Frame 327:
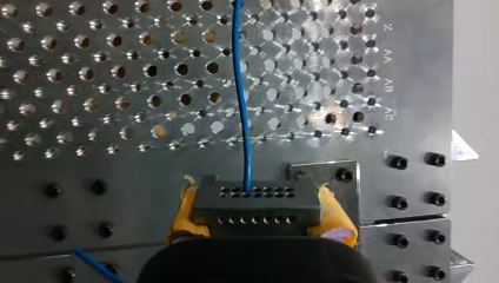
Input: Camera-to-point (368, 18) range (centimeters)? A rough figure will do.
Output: About 24 cm.
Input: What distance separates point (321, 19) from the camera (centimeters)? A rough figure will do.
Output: About 24 cm.
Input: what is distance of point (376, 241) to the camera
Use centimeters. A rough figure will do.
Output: About 27 cm.
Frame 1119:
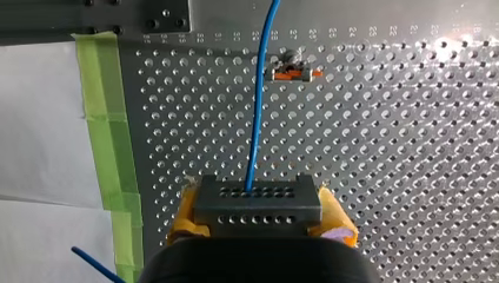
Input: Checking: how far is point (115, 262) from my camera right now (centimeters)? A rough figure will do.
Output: About 49 cm.
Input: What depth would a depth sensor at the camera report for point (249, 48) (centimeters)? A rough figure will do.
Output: About 38 cm.
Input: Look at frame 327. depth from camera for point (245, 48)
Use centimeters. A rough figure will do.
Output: About 24 cm.
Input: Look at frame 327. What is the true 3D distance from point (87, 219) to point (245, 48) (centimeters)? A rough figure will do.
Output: About 16 cm.
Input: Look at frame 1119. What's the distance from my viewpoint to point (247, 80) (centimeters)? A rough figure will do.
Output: About 39 cm.
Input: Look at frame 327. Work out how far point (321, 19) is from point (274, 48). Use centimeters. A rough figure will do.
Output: About 4 cm.
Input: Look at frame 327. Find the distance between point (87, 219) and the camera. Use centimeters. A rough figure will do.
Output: About 24 cm.
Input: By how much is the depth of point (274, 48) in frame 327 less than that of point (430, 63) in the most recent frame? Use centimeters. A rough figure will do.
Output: 13 cm.
